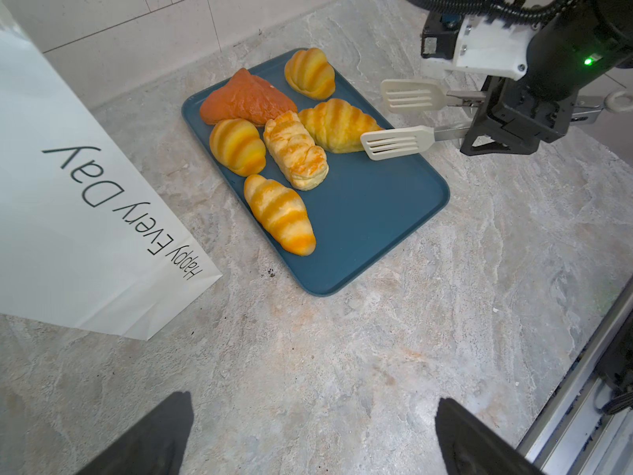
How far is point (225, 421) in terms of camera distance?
11.07 inches

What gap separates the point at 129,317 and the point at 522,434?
17.39 inches

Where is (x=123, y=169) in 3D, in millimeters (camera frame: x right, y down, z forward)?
(-113, -37, 158)

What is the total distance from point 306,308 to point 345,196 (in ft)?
0.55

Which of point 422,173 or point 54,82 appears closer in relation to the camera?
point 54,82

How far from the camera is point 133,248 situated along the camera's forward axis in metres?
0.21

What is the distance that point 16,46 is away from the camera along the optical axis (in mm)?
100

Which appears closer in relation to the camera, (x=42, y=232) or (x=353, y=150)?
(x=42, y=232)

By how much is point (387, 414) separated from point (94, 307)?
11.98 inches

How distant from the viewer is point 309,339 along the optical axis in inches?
12.63

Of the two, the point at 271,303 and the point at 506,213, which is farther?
the point at 506,213

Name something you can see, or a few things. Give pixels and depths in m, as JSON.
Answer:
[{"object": "bag", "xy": [10, 173], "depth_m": 0.123}]

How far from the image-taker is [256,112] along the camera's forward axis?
1.367 ft

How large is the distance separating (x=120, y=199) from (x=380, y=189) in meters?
0.33

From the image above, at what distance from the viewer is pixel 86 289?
0.20 m

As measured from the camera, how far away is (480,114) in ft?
0.92

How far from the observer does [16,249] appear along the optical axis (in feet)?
0.47

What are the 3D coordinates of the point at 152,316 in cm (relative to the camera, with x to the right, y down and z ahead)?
(-17.7, 8.0, 28.3)
